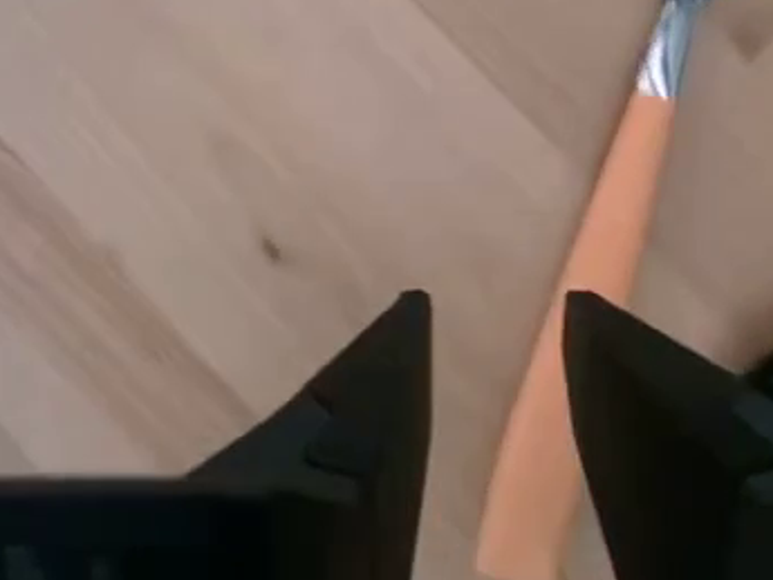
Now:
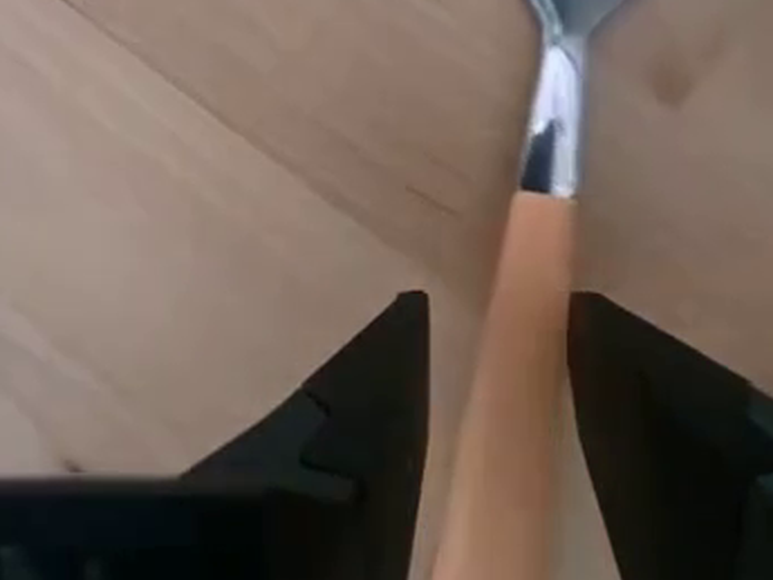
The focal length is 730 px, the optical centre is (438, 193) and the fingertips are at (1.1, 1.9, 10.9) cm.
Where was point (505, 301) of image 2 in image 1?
[613, 173]
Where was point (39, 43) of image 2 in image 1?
out of view
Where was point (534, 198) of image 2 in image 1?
[645, 97]
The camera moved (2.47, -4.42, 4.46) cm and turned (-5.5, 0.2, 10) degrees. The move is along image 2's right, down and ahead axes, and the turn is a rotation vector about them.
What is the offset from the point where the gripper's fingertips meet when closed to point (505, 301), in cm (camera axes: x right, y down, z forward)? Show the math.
In image 1: (613, 173)
Lens distortion: small
With the camera's turn undone = (613, 173) rotated by (5.5, -0.2, -10) degrees = (600, 73)
Shift in y = 73 - 301 = -228 px
Pixels from centre = 73 - 193 = -120 px
Depth = (focal length * move down - pixels from centre * move ahead) / shift = (730 * (-4.42) - (-120) * 4.46) / (-228) = (-3226.6 - (-535.2)) / (-228) = -2691.4 / (-228) = 11.8 cm
Right of the camera = (x - centre x) * depth / focal length = (505 - 438) * 11.8 / 730 = 1.1 cm
Down from the camera = (y - centre y) * depth / focal length = (301 - 193) * 11.8 / 730 = 1.7 cm
From the fingertips = (right, down, depth) - fingertips = (1.1, 1.7, 11.8) - (1.1, 1.9, 10.9) = (0.0, -0.2, 0.9) cm
If I closed now, would that point be between the fingertips? maybe
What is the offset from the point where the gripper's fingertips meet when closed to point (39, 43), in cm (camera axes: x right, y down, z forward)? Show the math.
In image 1: out of view, so can't triangulate
Depth ≈ 12.0 cm
Right of the camera = (x - centre x) * depth / focal length = (39 - 438) * 12.0 / 730 = -6.6 cm
Down from the camera = (y - centre y) * depth / focal length = (43 - 193) * 12.0 / 730 = -2.5 cm
From the fingertips = (right, down, depth) - fingertips = (-6.6, -2.5, 12.0) - (1.1, 1.9, 10.9) = (-7.7, -4.4, 1.1) cm
If I closed now, would that point be between the fingertips? no
